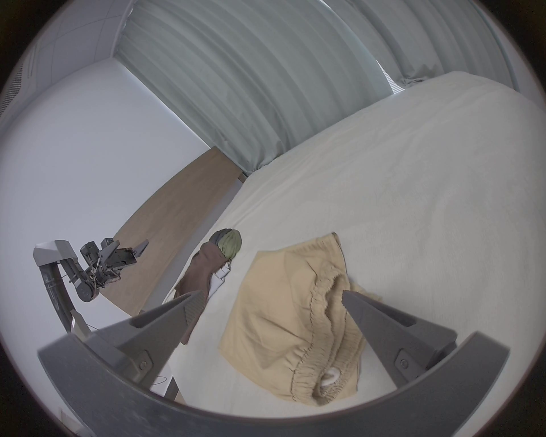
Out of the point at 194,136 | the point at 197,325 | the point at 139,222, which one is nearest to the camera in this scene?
the point at 197,325

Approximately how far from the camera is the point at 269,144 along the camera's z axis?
1.178 m

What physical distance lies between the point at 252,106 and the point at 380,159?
1046mm

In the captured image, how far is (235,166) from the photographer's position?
1406 millimetres

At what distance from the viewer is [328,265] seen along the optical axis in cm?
19.3

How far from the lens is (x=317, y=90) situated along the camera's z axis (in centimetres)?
76.3

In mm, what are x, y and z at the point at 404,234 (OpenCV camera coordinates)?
(196, 23, 172)

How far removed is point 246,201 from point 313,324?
77.2cm

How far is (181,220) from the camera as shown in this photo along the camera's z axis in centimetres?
94.4

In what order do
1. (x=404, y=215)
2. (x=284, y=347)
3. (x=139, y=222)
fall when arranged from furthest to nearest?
(x=139, y=222) → (x=404, y=215) → (x=284, y=347)

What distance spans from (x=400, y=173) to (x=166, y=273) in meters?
1.177

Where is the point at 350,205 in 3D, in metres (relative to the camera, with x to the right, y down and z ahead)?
(0.169, -0.029, 0.296)

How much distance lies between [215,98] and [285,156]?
79.4cm

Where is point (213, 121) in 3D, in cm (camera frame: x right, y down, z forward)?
(-54.0, -88.6, 114.1)

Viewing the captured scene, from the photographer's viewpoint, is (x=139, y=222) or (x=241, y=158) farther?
(x=241, y=158)

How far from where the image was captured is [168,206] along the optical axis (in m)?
0.909

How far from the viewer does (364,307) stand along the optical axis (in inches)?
2.57

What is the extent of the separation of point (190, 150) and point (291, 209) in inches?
49.38

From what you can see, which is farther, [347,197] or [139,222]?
[139,222]

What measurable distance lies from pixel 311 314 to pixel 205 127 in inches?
61.84

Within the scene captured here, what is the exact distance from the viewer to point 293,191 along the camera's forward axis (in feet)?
1.786

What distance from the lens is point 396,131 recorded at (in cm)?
33.7

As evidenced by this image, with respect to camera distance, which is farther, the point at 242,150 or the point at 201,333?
the point at 242,150
